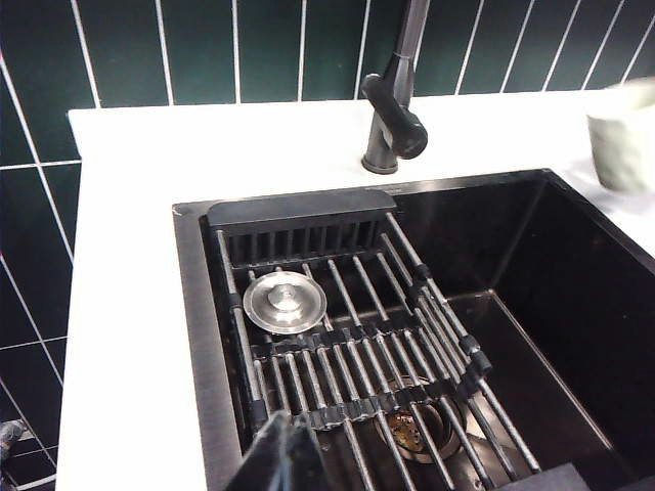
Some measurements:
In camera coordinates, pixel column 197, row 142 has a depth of 56.9 cm.
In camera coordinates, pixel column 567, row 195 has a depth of 59.4 cm.
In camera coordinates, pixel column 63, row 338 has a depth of 71.2 cm.
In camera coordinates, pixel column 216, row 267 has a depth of 45.6 cm.
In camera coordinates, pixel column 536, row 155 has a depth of 68.2 cm.
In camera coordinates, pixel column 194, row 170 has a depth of 55.0 cm.
